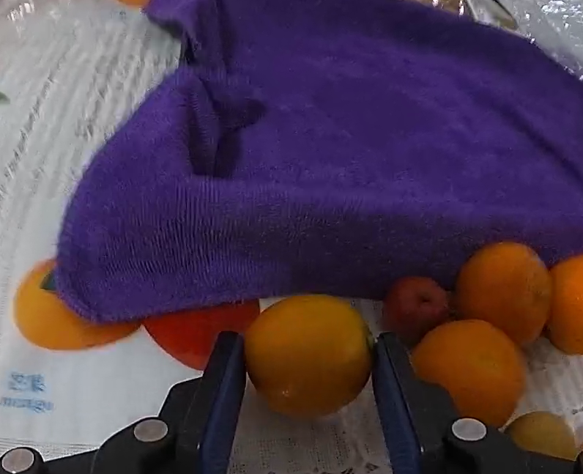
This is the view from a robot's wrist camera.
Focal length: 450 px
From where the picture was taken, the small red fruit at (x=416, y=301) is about 0.148 m away.
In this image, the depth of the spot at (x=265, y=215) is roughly 0.135 m.
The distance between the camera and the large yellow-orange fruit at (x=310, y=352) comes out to 0.107 m.
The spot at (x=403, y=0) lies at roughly 0.282 m from the camera.
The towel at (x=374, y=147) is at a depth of 0.215 m.
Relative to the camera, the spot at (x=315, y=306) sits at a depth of 0.116 m.
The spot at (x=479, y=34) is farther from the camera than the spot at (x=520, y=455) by 0.234 m.
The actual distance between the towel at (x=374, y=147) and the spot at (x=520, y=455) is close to 0.171 m.
